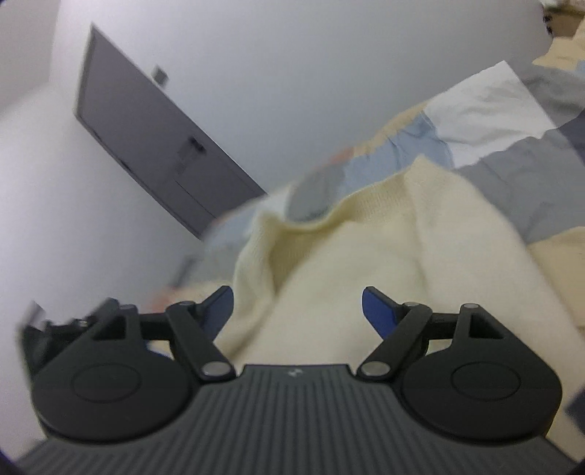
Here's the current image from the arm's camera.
The range from the camera to the spot at (153,50) is 1.13 m.
The dark grey door at pixel (154,146) appears at a camera distance of 1.75 m.
Measured from the camera, the spot at (130,152) is 1.90 m away.
